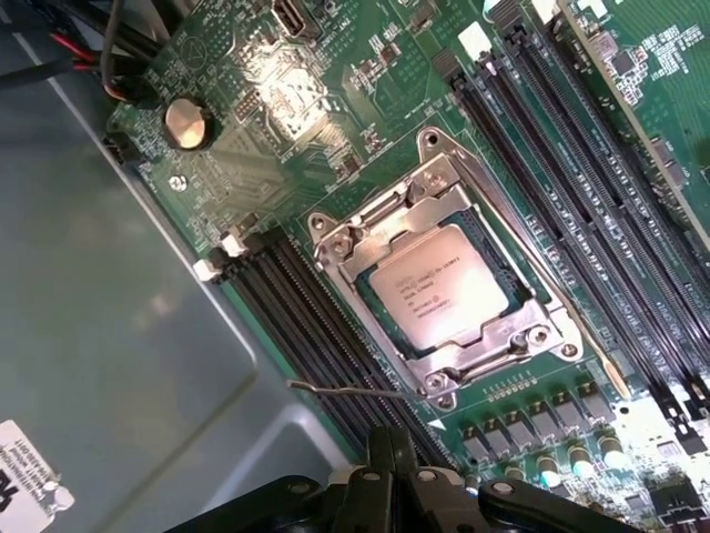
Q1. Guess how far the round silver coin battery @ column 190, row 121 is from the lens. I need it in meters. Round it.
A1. About 0.18 m.

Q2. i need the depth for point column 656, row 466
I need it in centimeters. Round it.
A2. About 17 cm.

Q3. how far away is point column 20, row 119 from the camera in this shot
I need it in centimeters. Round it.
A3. About 18 cm.

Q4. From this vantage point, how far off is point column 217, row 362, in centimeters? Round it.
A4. About 19 cm.

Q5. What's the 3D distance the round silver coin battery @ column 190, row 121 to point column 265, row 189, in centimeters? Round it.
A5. About 4 cm.

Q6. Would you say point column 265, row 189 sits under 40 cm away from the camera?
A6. Yep.

